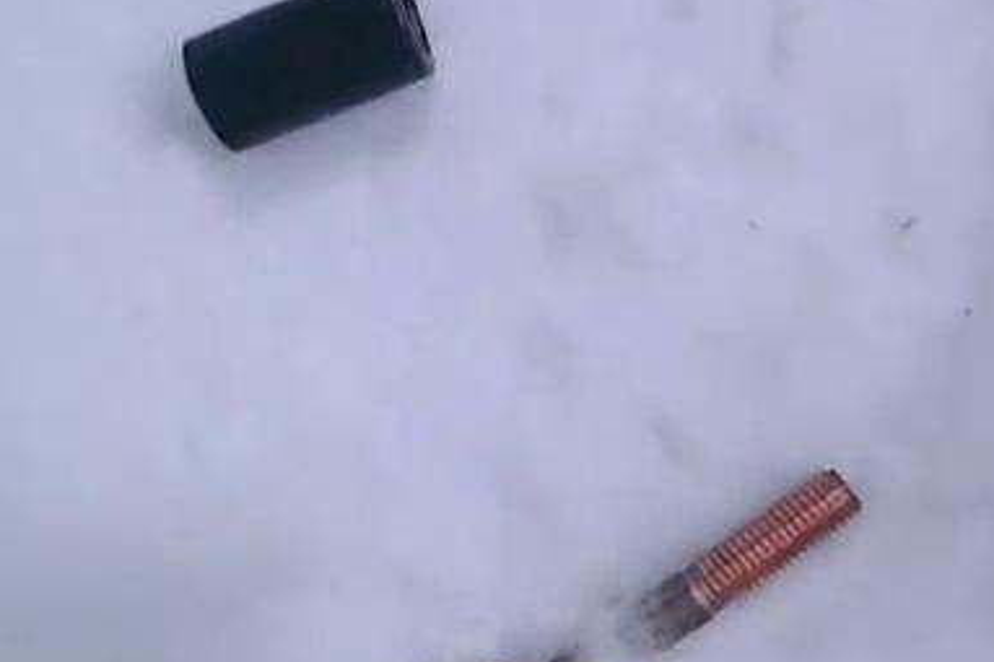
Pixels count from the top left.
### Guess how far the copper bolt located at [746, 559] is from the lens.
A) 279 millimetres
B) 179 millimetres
B)

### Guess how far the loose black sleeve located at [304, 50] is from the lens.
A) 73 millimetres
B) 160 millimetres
B)

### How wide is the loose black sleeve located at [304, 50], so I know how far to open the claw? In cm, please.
1.7 centimetres

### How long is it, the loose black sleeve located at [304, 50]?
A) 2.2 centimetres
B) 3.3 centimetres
B)

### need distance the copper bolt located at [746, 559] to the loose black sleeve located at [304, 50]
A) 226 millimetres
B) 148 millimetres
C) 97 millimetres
C)

